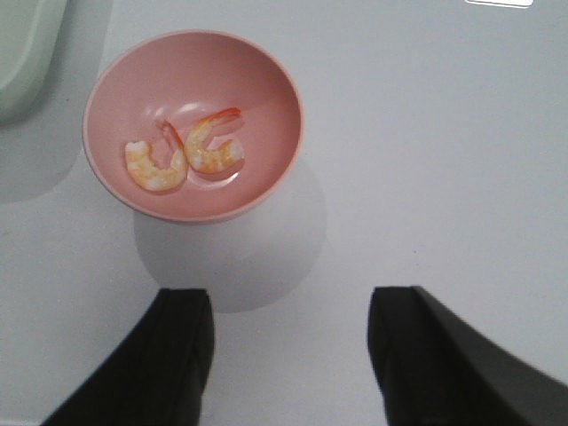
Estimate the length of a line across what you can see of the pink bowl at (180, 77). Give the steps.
Physical size ~ 13.2 cm
Edges: (83, 126), (302, 126)
Size in pixels = 302 - 83 = 219 px
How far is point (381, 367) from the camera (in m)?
0.102
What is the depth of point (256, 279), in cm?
30.1
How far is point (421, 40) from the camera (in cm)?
37.6
